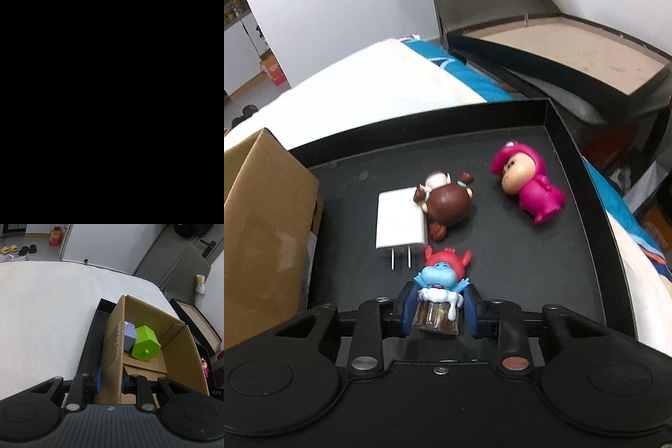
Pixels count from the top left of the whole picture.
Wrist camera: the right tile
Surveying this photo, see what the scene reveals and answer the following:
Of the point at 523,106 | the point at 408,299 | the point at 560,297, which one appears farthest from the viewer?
the point at 523,106

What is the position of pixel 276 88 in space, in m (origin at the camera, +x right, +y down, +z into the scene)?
(-1.269, -1.021, 1.401)

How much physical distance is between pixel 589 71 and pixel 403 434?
1.478 feet

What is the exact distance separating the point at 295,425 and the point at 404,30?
61.42 inches

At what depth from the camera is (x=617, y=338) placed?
0.06 metres

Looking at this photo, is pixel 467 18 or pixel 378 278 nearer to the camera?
pixel 378 278

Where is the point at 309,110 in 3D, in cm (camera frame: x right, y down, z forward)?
(-20.8, -17.3, 32.1)

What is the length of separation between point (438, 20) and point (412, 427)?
161.1 centimetres

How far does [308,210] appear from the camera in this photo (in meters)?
0.18

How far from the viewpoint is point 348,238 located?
0.20 meters

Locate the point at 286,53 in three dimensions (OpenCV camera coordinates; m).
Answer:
(-0.795, -0.864, 0.883)

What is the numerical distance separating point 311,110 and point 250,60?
2.29 meters

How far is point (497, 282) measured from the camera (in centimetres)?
16.8

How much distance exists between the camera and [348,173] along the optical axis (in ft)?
0.78

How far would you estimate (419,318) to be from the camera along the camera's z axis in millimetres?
123

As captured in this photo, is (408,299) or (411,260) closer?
(408,299)

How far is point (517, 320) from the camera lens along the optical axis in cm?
7.9

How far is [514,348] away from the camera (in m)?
0.06

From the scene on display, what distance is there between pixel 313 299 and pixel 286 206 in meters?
0.08

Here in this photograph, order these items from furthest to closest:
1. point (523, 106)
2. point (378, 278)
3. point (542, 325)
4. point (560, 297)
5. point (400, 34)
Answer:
point (400, 34) → point (523, 106) → point (378, 278) → point (560, 297) → point (542, 325)

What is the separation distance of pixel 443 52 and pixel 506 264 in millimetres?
363

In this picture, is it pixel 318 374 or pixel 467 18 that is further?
pixel 467 18

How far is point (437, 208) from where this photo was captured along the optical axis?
17.4 centimetres
